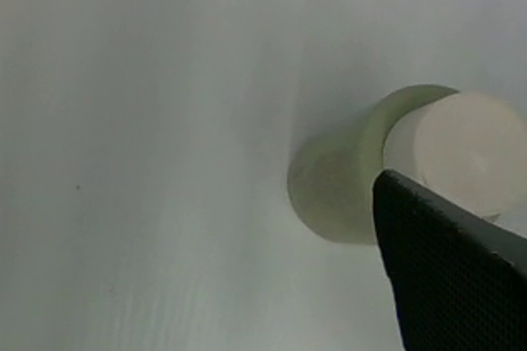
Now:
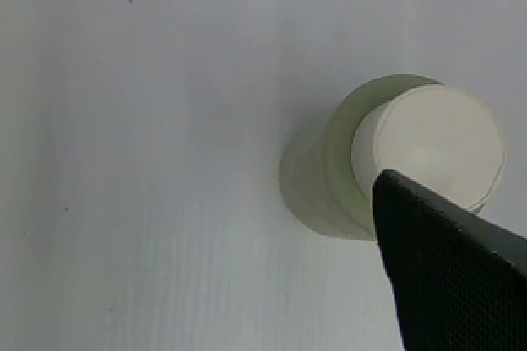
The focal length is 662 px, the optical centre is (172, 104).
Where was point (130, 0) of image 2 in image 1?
out of view
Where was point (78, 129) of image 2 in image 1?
[97, 111]
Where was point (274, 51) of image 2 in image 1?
[294, 56]
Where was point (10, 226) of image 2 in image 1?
[20, 200]
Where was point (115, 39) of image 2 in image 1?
[141, 27]
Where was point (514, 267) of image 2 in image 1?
on the gripper
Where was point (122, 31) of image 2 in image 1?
[149, 20]
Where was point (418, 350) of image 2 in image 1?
on the gripper
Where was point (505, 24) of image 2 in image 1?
[514, 55]
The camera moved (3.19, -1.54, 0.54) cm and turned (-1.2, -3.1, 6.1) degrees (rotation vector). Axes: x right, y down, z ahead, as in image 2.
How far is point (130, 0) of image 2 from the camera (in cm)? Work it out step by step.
Match in image 1: out of view, so can't triangulate
Depth ≈ 40.2 cm
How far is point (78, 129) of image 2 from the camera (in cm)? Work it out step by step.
Match in image 1: (97, 111)
Lens distortion: small
Corrected for the turn = (97, 111) rotated by (1.2, 3.1, -6.1) degrees = (133, 103)
Shift in x = 133 − 78 = 55 px
Pixels from centre = 133 − 172 = -39 px
Depth = (focal length × move right − pixels from centre × move ahead) ÷ shift = (662 × 3.19 − (-39) × 0.54) ÷ 55 = (2111.78 − (-21.06)) ÷ 55 = 2132.84 ÷ 55 = 38.8 cm
